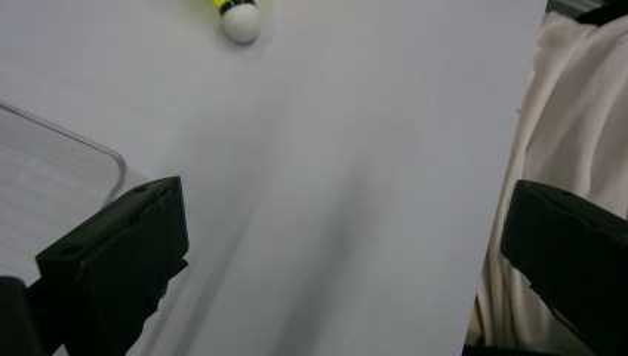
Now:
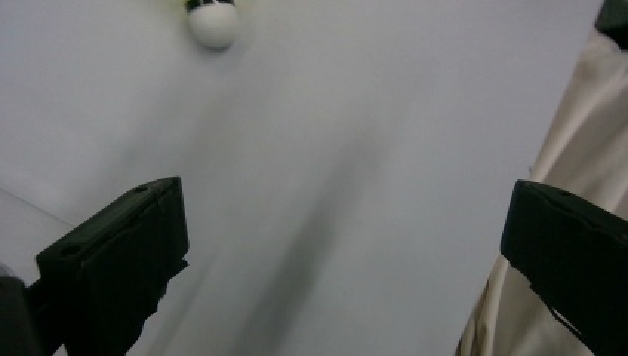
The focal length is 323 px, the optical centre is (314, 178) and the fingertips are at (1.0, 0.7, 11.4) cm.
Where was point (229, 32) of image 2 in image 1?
[253, 29]
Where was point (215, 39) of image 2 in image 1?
[241, 34]
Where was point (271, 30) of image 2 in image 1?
[285, 29]
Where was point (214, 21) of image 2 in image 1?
[239, 19]
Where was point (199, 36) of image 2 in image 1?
[228, 31]
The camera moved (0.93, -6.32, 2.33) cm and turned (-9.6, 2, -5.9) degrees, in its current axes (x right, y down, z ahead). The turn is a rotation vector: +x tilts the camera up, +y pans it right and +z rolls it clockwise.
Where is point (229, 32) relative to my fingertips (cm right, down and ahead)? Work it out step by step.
In image 1: (253, 29)
Lens distortion: small
Without the rotation = (253, 29) rotated by (9.6, -2, 5.9) degrees = (255, -51)
Disparity in y = -51 - 32 = -83 px
Pixels from centre = -51 - 178 = -229 px
Depth = (focal length * move down - pixels from centre * move ahead) / disparity = (323 * (-6.32) - (-229) * 2.33) / (-83) = (-2041.36 - (-533.57)) / (-83) = -1507.79 / (-83) = 18.2 cm
Right of the camera = (x - centre x) * depth / focal length = (229 - 314) * 18.2 / 323 = -4.8 cm
Down from the camera = (y - centre y) * depth / focal length = (32 - 178) * 18.2 / 323 = -8.2 cm
Offset = (right, down, depth) - fingertips = (-4.8, -8.2, 18.2) - (1.0, 0.7, 11.4) = (-5.8, -8.9, 6.8) cm
Between the fingers? no
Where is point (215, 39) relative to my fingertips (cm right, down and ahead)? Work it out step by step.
In image 1: (241, 34)
Lens distortion: small
Without the rotation = (241, 34) rotated by (9.6, -2, 5.9) degrees = (241, -47)
Disparity in y = -47 - 39 = -86 px
Pixels from centre = -47 - 178 = -225 px
Depth = (focal length * move down - pixels from centre * move ahead) / disparity = (323 * (-6.32) - (-225) * 2.33) / (-86) = (-2041.36 - (-524.25)) / (-86) = -1517.11 / (-86) = 17.6 cm
Right of the camera = (x - centre x) * depth / focal length = (215 - 314) * 17.6 / 323 = -5.4 cm
Down from the camera = (y - centre y) * depth / focal length = (39 - 178) * 17.6 / 323 = -7.6 cm
Offset = (right, down, depth) - fingertips = (-5.4, -7.6, 17.6) - (1.0, 0.7, 11.4) = (-6.4, -8.3, 6.2) cm
Between the fingers? no
